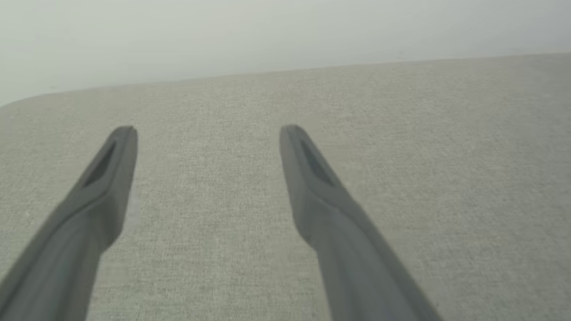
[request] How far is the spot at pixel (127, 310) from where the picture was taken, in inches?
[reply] 8.4 in
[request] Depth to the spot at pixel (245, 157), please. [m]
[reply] 0.320 m
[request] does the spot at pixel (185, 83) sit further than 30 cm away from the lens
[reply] Yep
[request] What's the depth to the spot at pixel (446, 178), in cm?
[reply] 29.7 cm
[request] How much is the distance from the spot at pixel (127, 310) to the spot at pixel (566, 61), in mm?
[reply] 537 mm
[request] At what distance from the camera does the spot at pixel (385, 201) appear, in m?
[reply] 0.279 m
